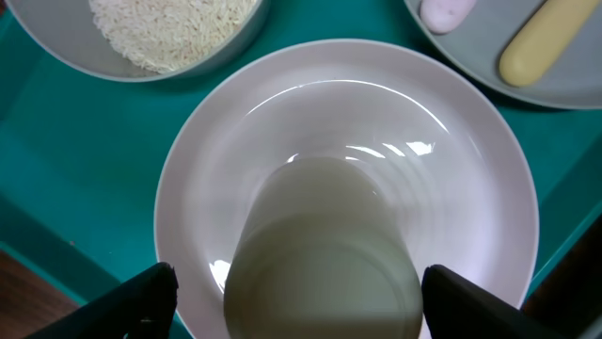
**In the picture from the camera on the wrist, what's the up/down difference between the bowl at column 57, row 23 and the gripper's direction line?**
Move 0.074 m up.

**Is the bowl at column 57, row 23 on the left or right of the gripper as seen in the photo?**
I'd say left.

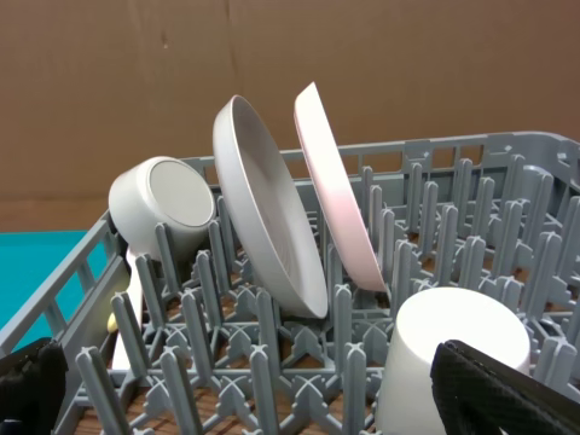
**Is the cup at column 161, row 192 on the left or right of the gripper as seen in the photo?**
I'd say left.

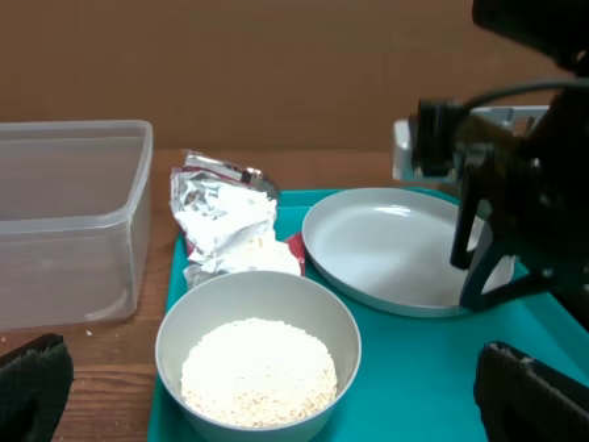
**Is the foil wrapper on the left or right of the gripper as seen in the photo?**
I'd say left.

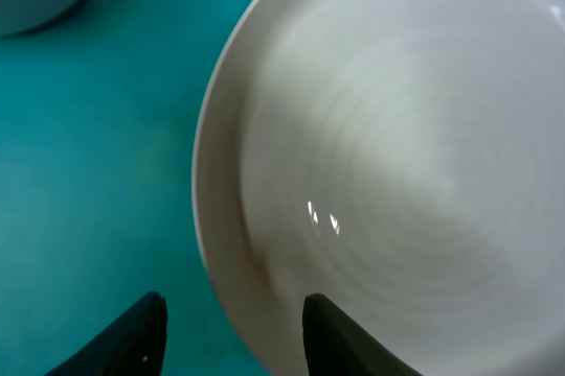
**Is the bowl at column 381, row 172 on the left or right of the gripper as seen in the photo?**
I'd say right.

